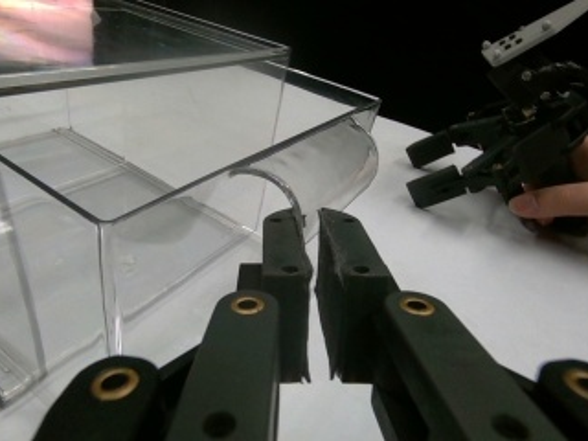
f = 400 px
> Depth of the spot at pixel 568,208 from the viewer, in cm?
~29.5 centimetres
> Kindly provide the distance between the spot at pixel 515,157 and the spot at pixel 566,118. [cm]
~4.7 centimetres
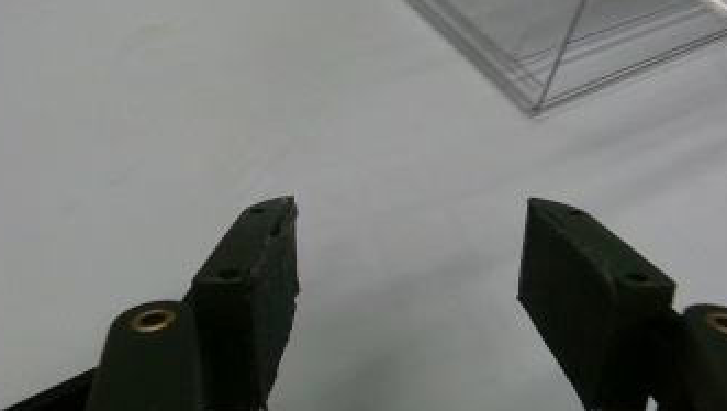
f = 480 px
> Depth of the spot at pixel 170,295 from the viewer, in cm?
~14.4 centimetres
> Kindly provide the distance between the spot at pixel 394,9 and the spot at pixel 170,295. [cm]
~17.4 centimetres
